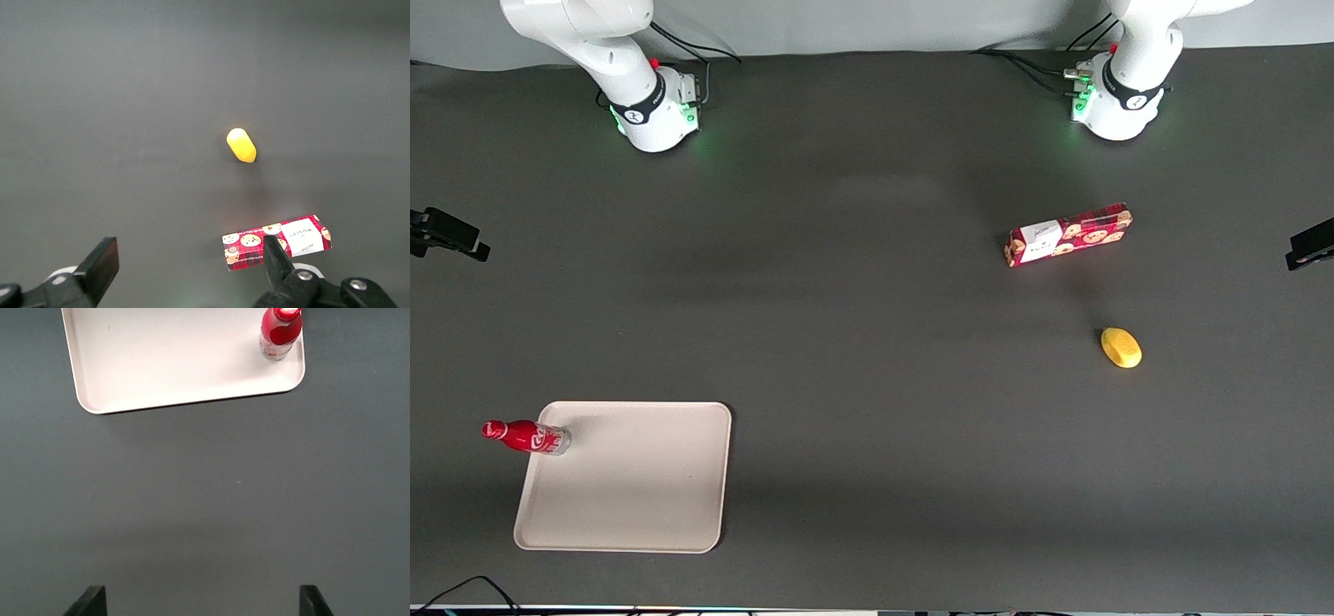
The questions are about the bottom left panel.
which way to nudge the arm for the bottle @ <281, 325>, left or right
right

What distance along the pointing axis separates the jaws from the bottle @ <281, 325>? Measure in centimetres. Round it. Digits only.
25

